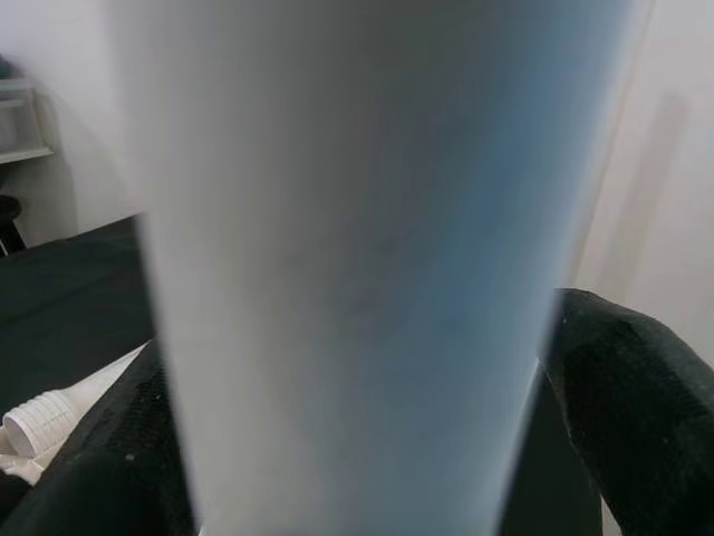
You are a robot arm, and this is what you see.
The spot at pixel x=104, y=455 has a depth from the camera of 6.1 centimeters.
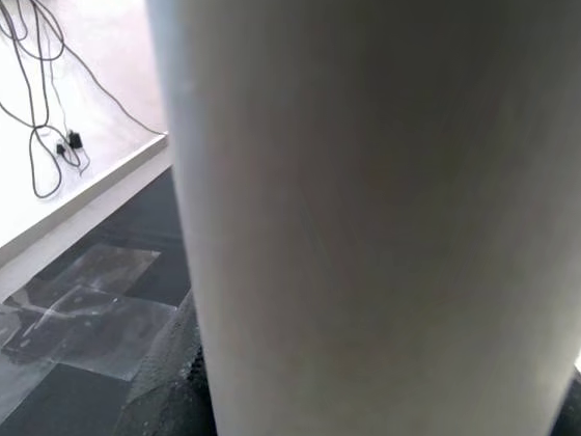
The leg at x=383, y=194 has a depth from the camera of 4.7 centimeters.
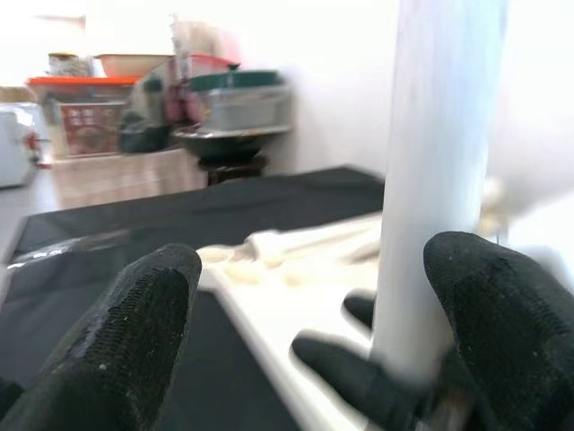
The leg at x=440, y=171 has a depth from the camera of 11.7 centimeters.
